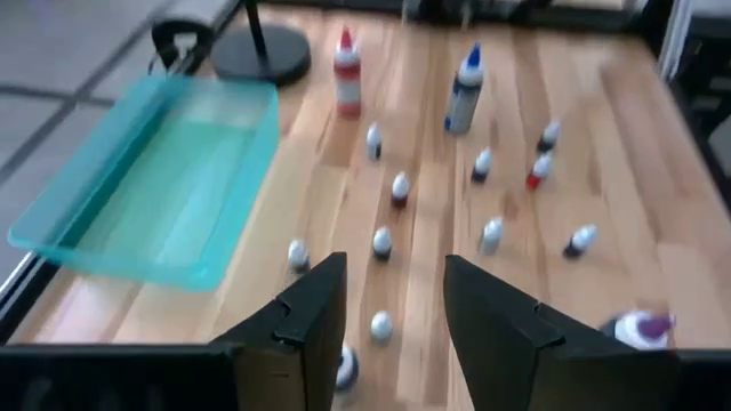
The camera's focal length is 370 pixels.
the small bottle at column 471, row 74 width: 3.5 centimeters.
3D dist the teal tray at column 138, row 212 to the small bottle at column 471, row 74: 42.1 centimeters.
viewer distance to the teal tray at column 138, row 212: 42.9 centimeters.
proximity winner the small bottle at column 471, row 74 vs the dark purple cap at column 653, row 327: The dark purple cap.
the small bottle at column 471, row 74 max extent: 11.8 centimeters.
